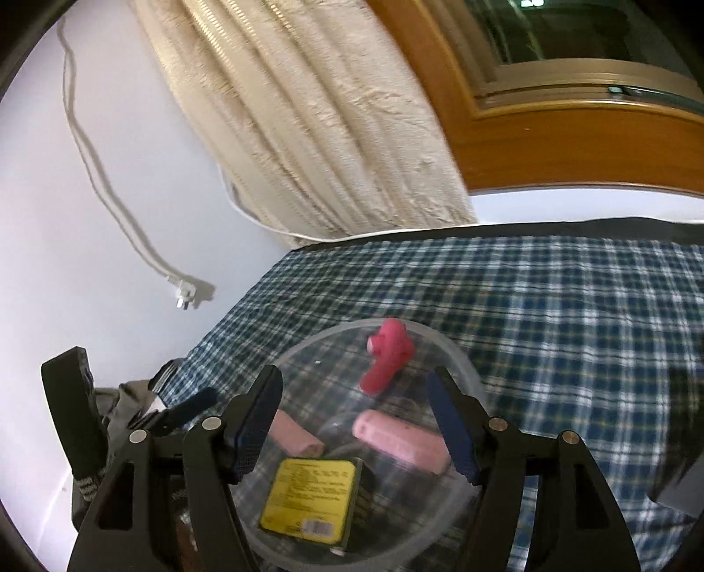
The point at (x=460, y=253) sits 13.2 inches from the camera.
In camera coordinates, the point at (x=415, y=100) has a depth of 10.3 inches.
The segment joining the point at (x=415, y=100) and the point at (x=410, y=400) has a length of 13.0 inches.
The nearer to the camera, of the point at (x=426, y=401) and the point at (x=376, y=332), is the point at (x=426, y=401).
The distance from the camera to the point at (x=541, y=344) is 7.2 inches.
Relative to the point at (x=410, y=400), the point at (x=518, y=132) is further back by 1.3 inches.
